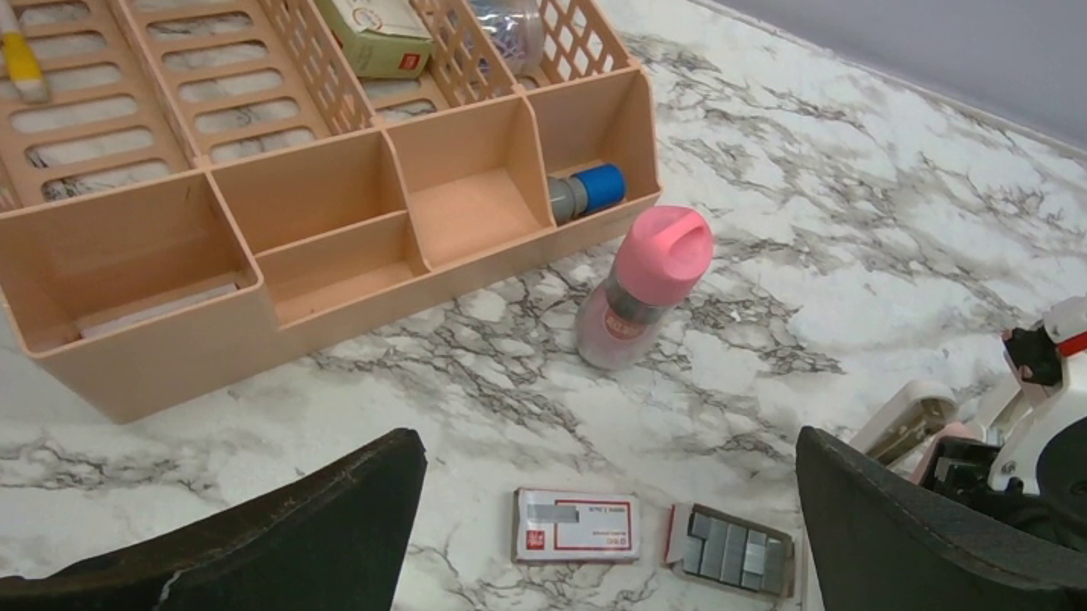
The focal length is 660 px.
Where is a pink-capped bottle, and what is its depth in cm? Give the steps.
Location: (668, 247)
Endpoints: (612, 268), (673, 306)
Size in pixels = √((673 − 612)² + (306 − 268)²) = 72 px
Actual size ≈ 3.5 cm
Distance = focal length × actual size / size in pixels = 660 × 3.5 / 72 = 32.1 cm
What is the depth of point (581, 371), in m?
0.411
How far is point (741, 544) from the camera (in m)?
0.394
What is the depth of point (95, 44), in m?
0.379
